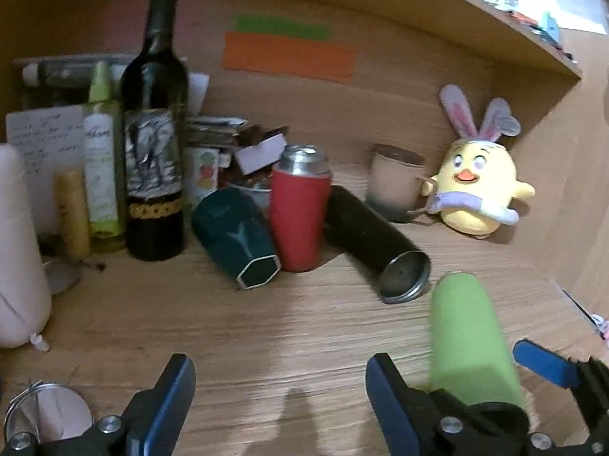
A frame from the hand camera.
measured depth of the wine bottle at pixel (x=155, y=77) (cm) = 25
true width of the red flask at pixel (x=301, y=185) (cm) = 6
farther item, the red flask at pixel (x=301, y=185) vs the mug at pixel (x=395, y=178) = mug
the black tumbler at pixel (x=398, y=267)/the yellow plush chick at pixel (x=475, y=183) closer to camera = black tumbler
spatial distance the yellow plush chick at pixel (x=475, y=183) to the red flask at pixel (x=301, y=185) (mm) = 349
